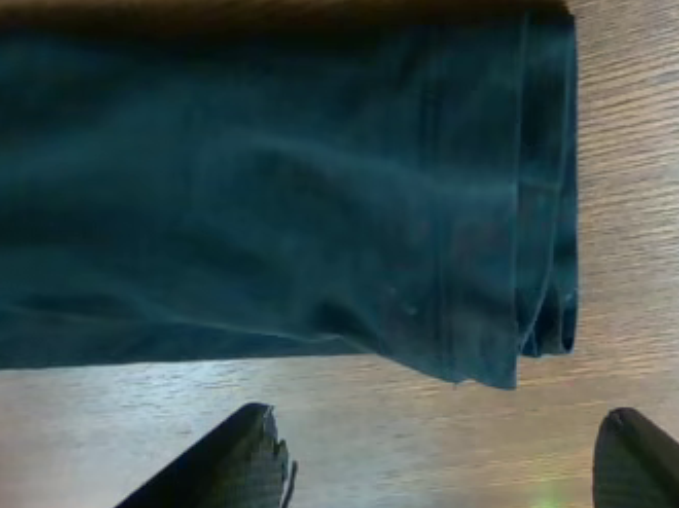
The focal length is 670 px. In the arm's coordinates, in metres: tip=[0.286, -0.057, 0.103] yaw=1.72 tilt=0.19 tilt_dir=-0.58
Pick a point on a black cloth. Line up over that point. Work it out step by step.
Black cloth: pixel (75, 200)
Going straight down, the gripper lands at: (484, 130)
Offset right in the image ≈ -0.135 m
Offset up in the image ≈ -0.039 m
Image right, in the arm's axes = (cos(yaw), sin(yaw)) = (cos(1.72), sin(1.72)) = (-0.149, 0.989)
Image up, in the arm's axes = (-sin(yaw), cos(yaw)) = (-0.989, -0.149)
Move = offset right × image right + offset up × image up = -0.135 × (-0.149, 0.989) + (-0.039) × (-0.989, -0.149) = (0.059, -0.128) m
Goal = tip + move = (0.286, -0.057) + (0.059, -0.128) = (0.345, -0.185) m
Distance to move = √(0.059² + (-0.128)²) = 0.141 m
Lined up before the move (within 0.02 m)? 0.141 ≥ 0.02, so no
